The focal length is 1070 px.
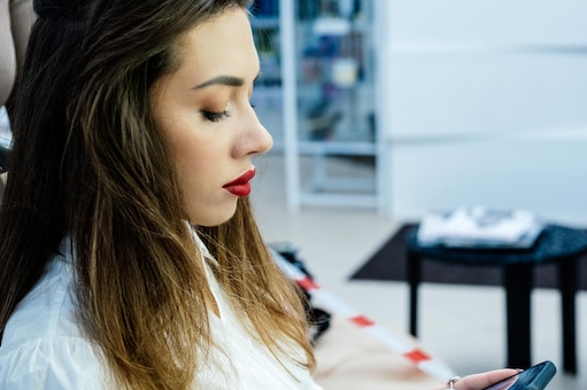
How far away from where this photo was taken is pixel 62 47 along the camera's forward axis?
1.11 meters

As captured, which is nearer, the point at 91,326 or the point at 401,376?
the point at 91,326

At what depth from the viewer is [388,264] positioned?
4.81 metres

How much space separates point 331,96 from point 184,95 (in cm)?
494

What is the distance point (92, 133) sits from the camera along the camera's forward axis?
1.08 m

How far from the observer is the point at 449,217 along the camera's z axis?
3.52 m

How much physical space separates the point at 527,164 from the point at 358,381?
338cm

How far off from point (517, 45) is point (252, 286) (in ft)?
13.6

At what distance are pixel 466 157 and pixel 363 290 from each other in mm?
1349

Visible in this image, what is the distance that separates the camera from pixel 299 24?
5.90 meters

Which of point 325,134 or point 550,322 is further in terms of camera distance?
point 325,134

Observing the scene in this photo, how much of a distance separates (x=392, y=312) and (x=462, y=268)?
634mm

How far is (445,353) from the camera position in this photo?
12.0 feet

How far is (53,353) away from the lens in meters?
1.03

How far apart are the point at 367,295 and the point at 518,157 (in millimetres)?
1457

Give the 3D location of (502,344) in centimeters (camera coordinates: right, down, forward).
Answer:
(72, 52, 371)

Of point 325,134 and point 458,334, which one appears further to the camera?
point 325,134

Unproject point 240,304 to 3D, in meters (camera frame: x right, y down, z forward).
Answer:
(-0.07, 0.14, 1.39)

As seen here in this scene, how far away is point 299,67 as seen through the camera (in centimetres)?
600

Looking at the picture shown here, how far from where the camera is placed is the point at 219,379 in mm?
1151

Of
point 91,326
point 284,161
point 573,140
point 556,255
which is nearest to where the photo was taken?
point 91,326

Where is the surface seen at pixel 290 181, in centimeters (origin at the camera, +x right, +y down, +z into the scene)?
(-2, -7, 606)

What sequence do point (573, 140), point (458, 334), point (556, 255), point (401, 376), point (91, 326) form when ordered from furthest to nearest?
point (573, 140) → point (458, 334) → point (556, 255) → point (401, 376) → point (91, 326)
